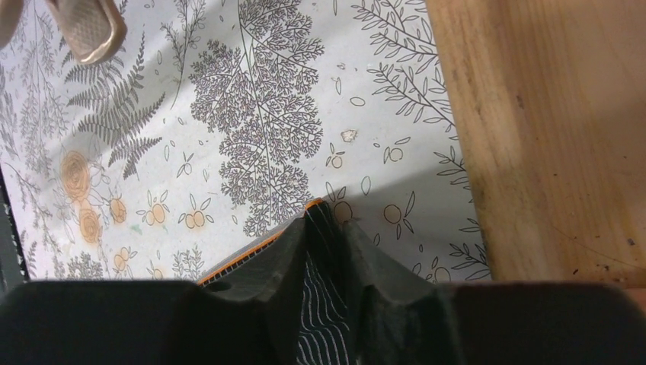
1. How long would a straight line from the spot at (240, 91) to the spot at (444, 153) be, in centimetres? Just the number.
11.2
2. What's the distance to the spot at (597, 249) from the camera position, in centimetres? Just the number.
11.5
3. Is it the case that the spot at (444, 153) lies farther from the camera than the spot at (240, 91)?
no
4. The spot at (72, 217) — depth, in centimetres? Just the number.
26.5
5. The spot at (26, 265) is it farther from camera than the spot at (484, 53)?
yes
6. Where along the depth axis is the spot at (175, 154), counting from the camera, in centimetres? Just the number.
20.7
7. distance from the spot at (26, 265) to the spot at (597, 249), in centimetres? Just the number.
42.3
